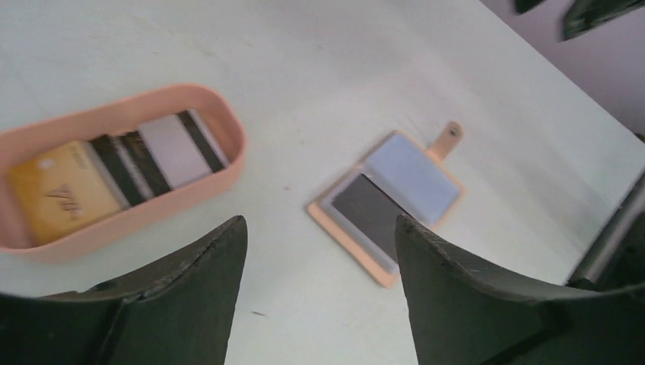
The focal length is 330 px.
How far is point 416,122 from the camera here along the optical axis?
40.3 cm

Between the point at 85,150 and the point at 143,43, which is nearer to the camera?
the point at 85,150

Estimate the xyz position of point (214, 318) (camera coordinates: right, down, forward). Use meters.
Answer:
(-0.035, 0.043, 0.105)

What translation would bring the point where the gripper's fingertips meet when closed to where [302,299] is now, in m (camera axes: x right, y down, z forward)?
(-0.017, 0.080, 0.123)

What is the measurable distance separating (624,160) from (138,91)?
2.109ft

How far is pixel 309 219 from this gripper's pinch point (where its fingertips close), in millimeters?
160

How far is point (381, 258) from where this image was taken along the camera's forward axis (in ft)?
0.966

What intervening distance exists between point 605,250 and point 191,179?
460 millimetres

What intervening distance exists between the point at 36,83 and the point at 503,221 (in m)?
0.495

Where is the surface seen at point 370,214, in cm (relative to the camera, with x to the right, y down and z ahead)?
(4.4, 2.9, 31.1)

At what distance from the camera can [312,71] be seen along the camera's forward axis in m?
0.400

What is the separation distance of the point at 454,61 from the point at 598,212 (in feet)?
0.903

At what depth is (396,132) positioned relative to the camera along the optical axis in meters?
0.383

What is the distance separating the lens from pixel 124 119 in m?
0.283

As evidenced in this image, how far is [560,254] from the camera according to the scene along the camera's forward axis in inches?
14.24

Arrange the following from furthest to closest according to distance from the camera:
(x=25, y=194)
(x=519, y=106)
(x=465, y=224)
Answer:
(x=519, y=106) > (x=465, y=224) > (x=25, y=194)

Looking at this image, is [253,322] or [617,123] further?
[617,123]

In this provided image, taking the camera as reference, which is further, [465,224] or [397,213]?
[465,224]

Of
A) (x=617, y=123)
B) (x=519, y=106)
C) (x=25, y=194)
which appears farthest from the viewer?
(x=617, y=123)

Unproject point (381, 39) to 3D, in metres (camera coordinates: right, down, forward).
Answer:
(0.082, -0.206, 0.465)

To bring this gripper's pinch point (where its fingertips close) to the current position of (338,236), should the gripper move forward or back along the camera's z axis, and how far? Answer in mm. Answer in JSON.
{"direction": "forward", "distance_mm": 152}

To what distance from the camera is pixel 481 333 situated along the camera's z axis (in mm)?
69

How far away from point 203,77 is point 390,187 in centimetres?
23.4

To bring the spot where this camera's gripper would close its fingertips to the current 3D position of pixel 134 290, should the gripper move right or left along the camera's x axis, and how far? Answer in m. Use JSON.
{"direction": "left", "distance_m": 0.038}

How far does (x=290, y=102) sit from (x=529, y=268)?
31.5 centimetres

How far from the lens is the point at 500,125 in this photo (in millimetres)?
439

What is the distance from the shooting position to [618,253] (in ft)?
1.236
